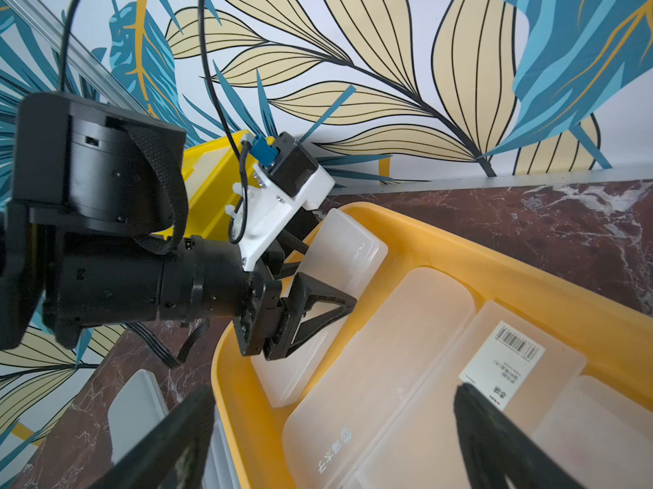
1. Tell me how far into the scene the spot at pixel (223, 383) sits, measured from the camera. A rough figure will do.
It's about 11 inches away.
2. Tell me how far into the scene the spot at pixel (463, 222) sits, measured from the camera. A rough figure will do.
It's about 13 inches away.
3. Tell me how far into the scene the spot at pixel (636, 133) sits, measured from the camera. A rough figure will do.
It's about 10 inches away.
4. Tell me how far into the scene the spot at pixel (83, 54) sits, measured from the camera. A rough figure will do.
It's about 21 inches away.
